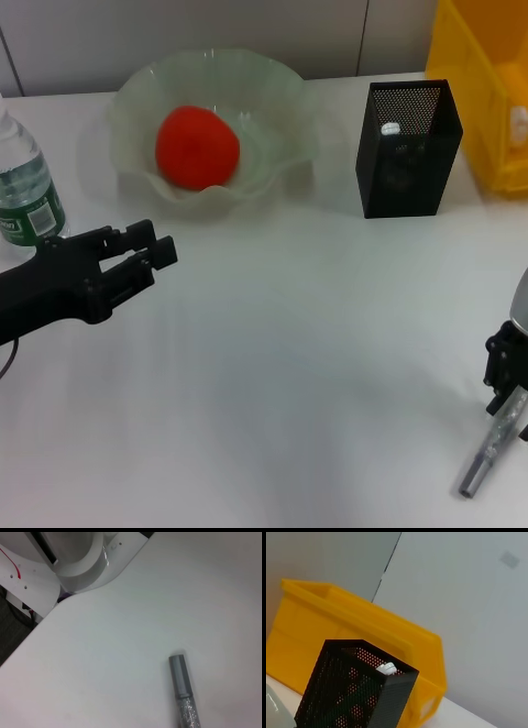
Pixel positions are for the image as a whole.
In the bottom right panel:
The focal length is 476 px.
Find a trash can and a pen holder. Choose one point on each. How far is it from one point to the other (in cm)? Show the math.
Trash can: pixel (341, 625), depth ~ 54.9 cm
Pen holder: pixel (349, 711), depth ~ 41.7 cm
Difference in the image plane ~ 6.1 cm
Depth difference = 54.9 - 41.7 = 13.2 cm
Total distance = sqrt(difference in the image plane**2 + depth difference**2) = sqrt(6.1**2 + 13.2**2) = 14.5 cm
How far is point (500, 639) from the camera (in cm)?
83.0
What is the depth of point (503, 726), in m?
0.825
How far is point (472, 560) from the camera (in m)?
0.850
